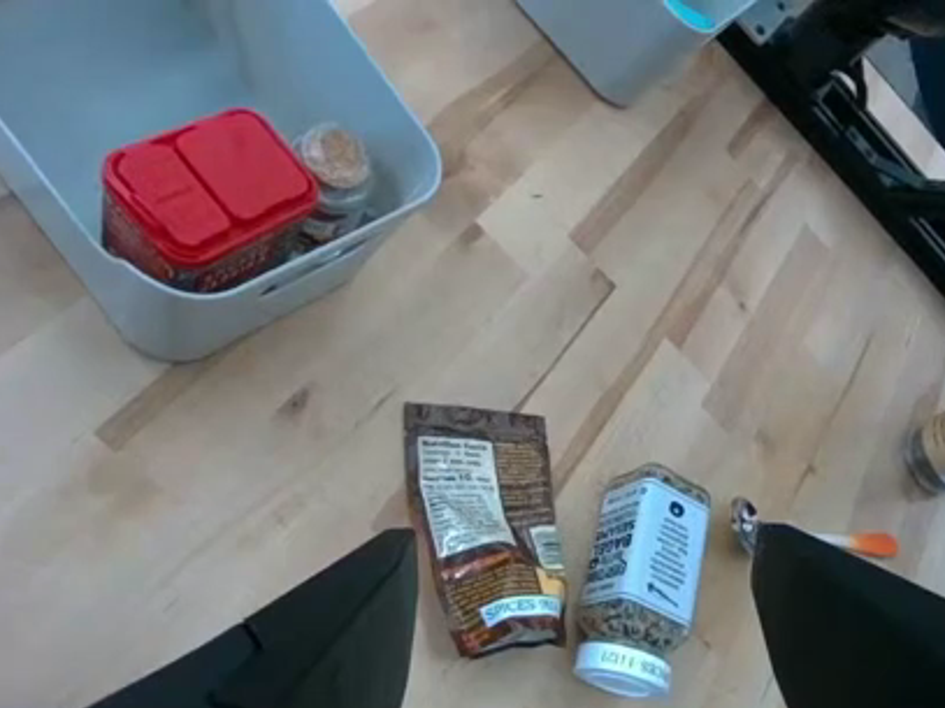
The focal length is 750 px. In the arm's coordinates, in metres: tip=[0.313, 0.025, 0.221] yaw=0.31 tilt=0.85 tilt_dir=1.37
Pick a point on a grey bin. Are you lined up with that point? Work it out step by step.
Grey bin: pixel (68, 77)
Going straight down, the gripper lands at: (269, 654)
Gap right in the image ≈ -0.117 m
Gap up in the image ≈ 0.244 m
Image right, in the arm's axes = (cos(yaw), sin(yaw)) = (cos(0.31), sin(0.31)) = (0.952, 0.305)
Image up, in the arm's axes = (-sin(yaw), cos(yaw)) = (-0.305, 0.952)
Move = gap right × image right + gap up × image up = -0.117 × (0.952, 0.305) + 0.244 × (-0.305, 0.952) = (-0.186, 0.197) m
Goal = tip + move = (0.313, 0.025) + (-0.186, 0.197) = (0.127, 0.222) m
Distance to move = √((-0.186)² + 0.197²) = 0.271 m
Lined up (within 0.02 m)? 0.271 ≥ 0.02, so no
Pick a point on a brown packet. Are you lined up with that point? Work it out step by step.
Brown packet: pixel (481, 502)
Going straight down, the gripper lands at: (269, 654)
Gap right in the image ≈ 0.090 m
Gap up in the image ≈ 0.072 m
Image right, in the arm's axes = (cos(yaw), sin(yaw)) = (cos(0.31), sin(0.31)) = (0.952, 0.305)
Image up, in the arm's axes = (-sin(yaw), cos(yaw)) = (-0.305, 0.952)
Move = gap right × image right + gap up × image up = 0.090 × (0.952, 0.305) + 0.072 × (-0.305, 0.952) = (0.064, 0.096) m
Goal = tip + move = (0.313, 0.025) + (0.064, 0.096) = (0.377, 0.121) m
Distance to move = √(0.064² + 0.096²) = 0.115 m
Lined up (within 0.02 m)? 0.115 ≥ 0.02, so no
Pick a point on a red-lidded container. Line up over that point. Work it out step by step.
Red-lidded container: pixel (207, 186)
Going straight down, the gripper lands at: (269, 654)
Gap right in the image ≈ -0.054 m
Gap up in the image ≈ 0.149 m
Image right, in the arm's axes = (cos(yaw), sin(yaw)) = (cos(0.31), sin(0.31)) = (0.952, 0.305)
Image up, in the arm's axes = (-sin(yaw), cos(yaw)) = (-0.305, 0.952)
Move = gap right × image right + gap up × image up = -0.054 × (0.952, 0.305) + 0.149 × (-0.305, 0.952) = (-0.097, 0.125) m
Goal = tip + move = (0.313, 0.025) + (-0.097, 0.125) = (0.216, 0.150) m
Distance to move = √((-0.097)² + 0.125²) = 0.158 m
Lined up before the move (within 0.02 m)? 0.158 ≥ 0.02, so no
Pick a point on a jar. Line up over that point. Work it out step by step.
Jar: pixel (637, 607)
Going straight down, the gripper lands at: (269, 654)
Gap right in the image ≈ 0.154 m
Gap up in the image ≈ 0.022 m
Image right, in the arm's axes = (cos(yaw), sin(yaw)) = (cos(0.31), sin(0.31)) = (0.952, 0.305)
Image up, in the arm's axes = (-sin(yaw), cos(yaw)) = (-0.305, 0.952)
Move = gap right × image right + gap up × image up = 0.154 × (0.952, 0.305) + 0.022 × (-0.305, 0.952) = (0.140, 0.068) m
Goal = tip + move = (0.313, 0.025) + (0.140, 0.068) = (0.453, 0.093) m
Distance to move = √(0.140² + 0.068²) = 0.156 m
Lined up before the move (within 0.02 m)? 0.156 ≥ 0.02, so no
